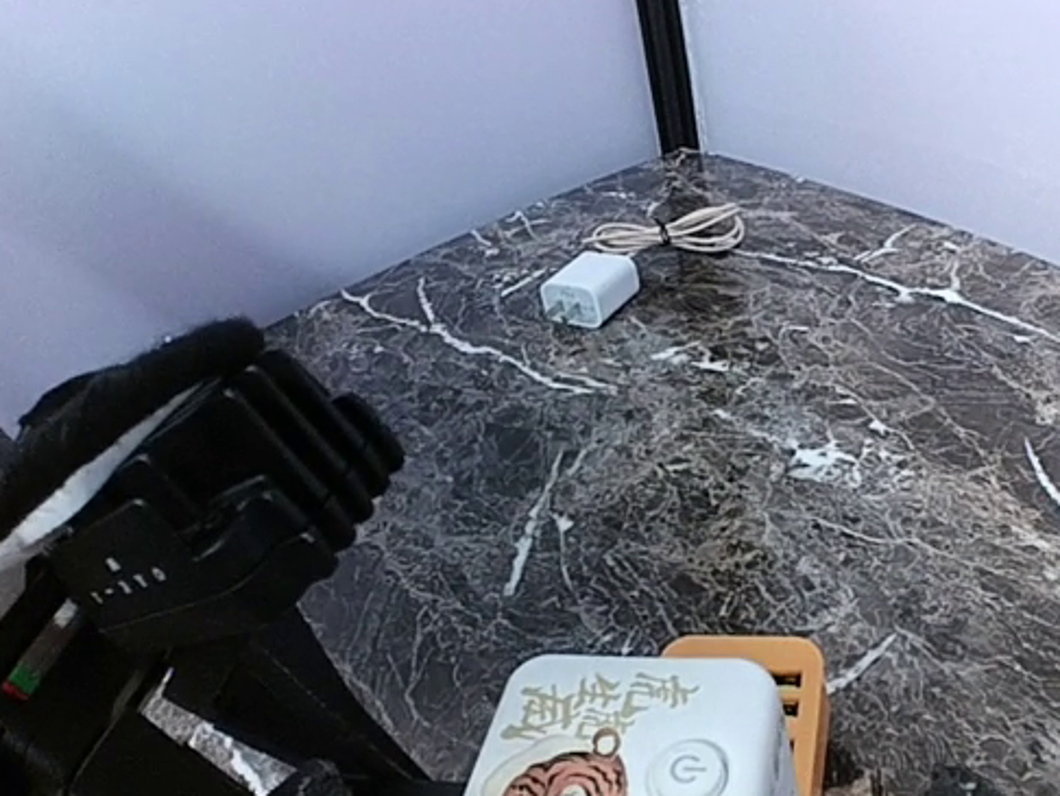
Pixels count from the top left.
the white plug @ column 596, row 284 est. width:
5.6 cm
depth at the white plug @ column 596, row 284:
42.0 cm
